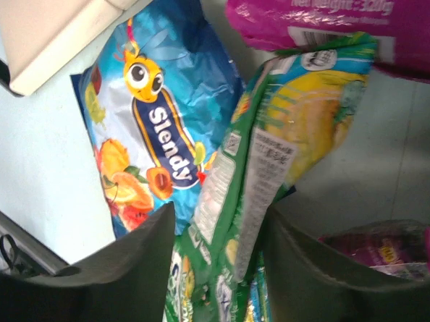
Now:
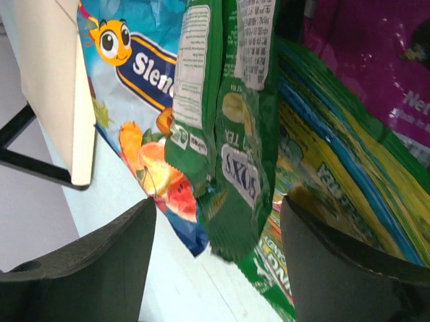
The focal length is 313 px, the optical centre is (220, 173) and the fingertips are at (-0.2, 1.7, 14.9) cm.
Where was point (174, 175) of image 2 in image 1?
[137, 202]
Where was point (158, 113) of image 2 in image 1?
[152, 166]
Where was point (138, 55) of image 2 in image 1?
[160, 108]
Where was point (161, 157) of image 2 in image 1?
[136, 190]
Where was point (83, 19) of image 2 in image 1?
[125, 36]
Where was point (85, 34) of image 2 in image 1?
[119, 49]
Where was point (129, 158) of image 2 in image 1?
[104, 163]
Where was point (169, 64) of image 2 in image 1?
[183, 141]
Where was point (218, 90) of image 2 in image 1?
[227, 231]
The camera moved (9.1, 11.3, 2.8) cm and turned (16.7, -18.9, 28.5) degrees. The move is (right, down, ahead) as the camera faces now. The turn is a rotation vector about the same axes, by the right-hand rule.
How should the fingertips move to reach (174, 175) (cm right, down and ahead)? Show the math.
Match in image 1: (137, 202)
Lens distortion: small
With the camera's turn undone = (137, 202) rotated by (-16.7, 18.9, -28.5) degrees = (285, 308)
Disparity in y = 308 - 175 = 133 px
Pixels from centre = 308 - 173 = 135 px
Depth = (focal length * move down - pixels from centre * move ahead) / disparity = (313 * 11.3 - 135 * 2.8) / 133 = (3536.9 - 378) / 133 = 3158.9 / 133 = 23.8 cm
Right of the camera = (x - centre x) * depth / focal length = (174 - 220) * 23.8 / 313 = -3.5 cm
Down from the camera = (y - centre y) * depth / focal length = (175 - 173) * 23.8 / 313 = 0.2 cm
Offset = (right, down, depth) - fingertips = (-3.5, 0.2, 23.8) - (-0.2, 1.7, 14.9) = (-3.3, -1.5, 8.9) cm
Between the fingers? no
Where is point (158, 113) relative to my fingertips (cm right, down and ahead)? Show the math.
Match in image 1: (152, 166)
Lens distortion: small
With the camera's turn undone = (152, 166) rotated by (-16.7, 18.9, -28.5) degrees = (281, 265)
Disparity in y = 265 - 113 = 152 px
Pixels from centre = 265 - 173 = 92 px
Depth = (focal length * move down - pixels from centre * move ahead) / disparity = (313 * 11.3 - 92 * 2.8) / 152 = (3536.9 - 257.6) / 152 = 3279.3 / 152 = 21.6 cm
Right of the camera = (x - centre x) * depth / focal length = (158 - 220) * 21.6 / 313 = -4.3 cm
Down from the camera = (y - centre y) * depth / focal length = (113 - 173) * 21.6 / 313 = -4.1 cm
Offset = (right, down, depth) - fingertips = (-4.3, -4.1, 21.6) - (-0.2, 1.7, 14.9) = (-4.1, -5.8, 6.7) cm
Between the fingers? no
